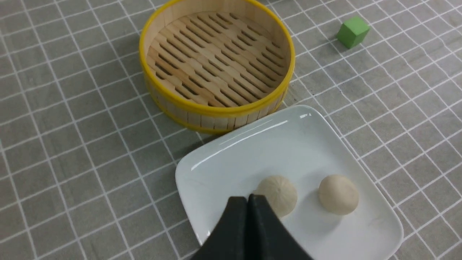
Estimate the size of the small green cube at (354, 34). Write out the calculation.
Physical size ≈ 4.5 cm
Edges: (343, 23), (361, 41)
Size in the image = √((361 - 343)² + (41 - 23)²) = 25 px
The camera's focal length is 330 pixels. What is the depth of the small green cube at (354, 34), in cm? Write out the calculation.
Distance from the camera = focal length · physical size / size in the image = 330 · 4.5 / 25 = 59.4 cm
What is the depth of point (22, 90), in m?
0.482
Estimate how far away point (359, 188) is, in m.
0.448
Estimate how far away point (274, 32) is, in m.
0.517
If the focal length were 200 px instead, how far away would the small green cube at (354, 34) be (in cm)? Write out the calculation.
Distance from the camera = focal length · physical size / size in the image = 200 · 4.5 / 25 = 36.0 cm
